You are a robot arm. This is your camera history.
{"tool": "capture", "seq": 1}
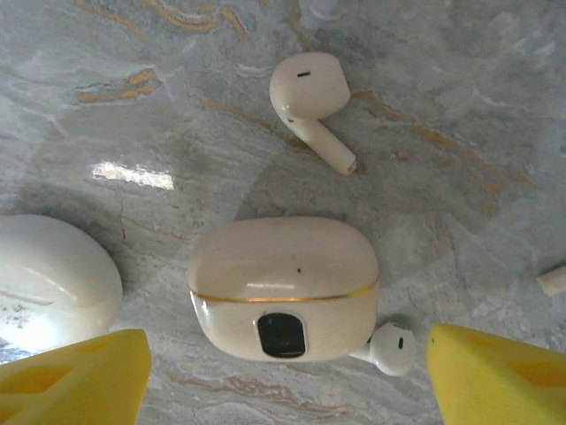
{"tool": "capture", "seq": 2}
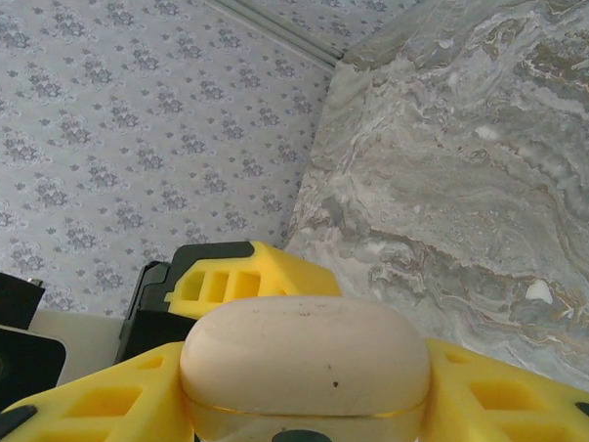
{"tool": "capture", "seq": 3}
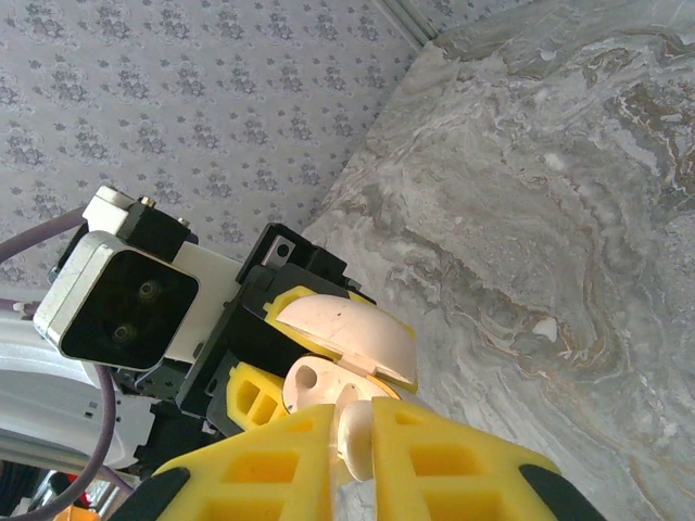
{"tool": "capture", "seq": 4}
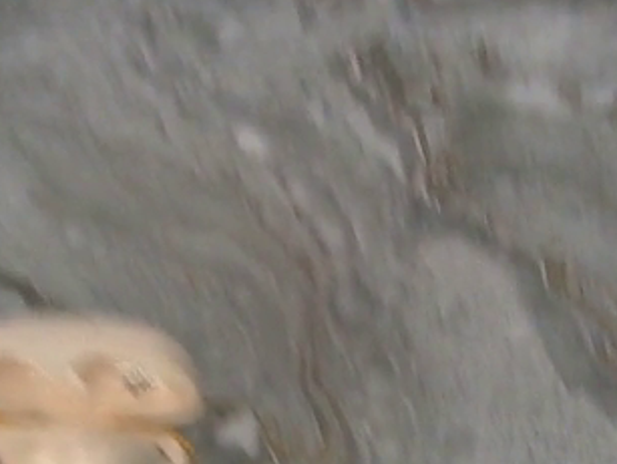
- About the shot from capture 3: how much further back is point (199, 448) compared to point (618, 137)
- Approximately 13.0 centimeters
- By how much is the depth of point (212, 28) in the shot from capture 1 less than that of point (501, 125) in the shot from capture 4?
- 31.1 centimeters
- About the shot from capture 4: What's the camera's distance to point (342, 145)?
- Approximately 42.4 centimeters
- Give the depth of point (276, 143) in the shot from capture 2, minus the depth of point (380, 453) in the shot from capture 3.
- 73.9 centimeters
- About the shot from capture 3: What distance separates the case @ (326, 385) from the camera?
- Approximately 13.7 centimeters
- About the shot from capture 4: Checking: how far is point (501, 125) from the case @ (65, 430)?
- Approximately 29.4 centimeters
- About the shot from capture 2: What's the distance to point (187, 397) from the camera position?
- Approximately 7.6 centimeters
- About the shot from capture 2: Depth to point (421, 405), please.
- Approximately 7.4 centimeters
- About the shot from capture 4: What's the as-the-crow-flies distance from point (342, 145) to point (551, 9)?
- Approximately 13.5 centimeters
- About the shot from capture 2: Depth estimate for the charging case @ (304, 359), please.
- Approximately 7.0 centimeters
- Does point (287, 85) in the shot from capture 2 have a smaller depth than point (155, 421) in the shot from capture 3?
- No
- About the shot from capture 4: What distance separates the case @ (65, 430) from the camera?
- Approximately 15.2 centimeters
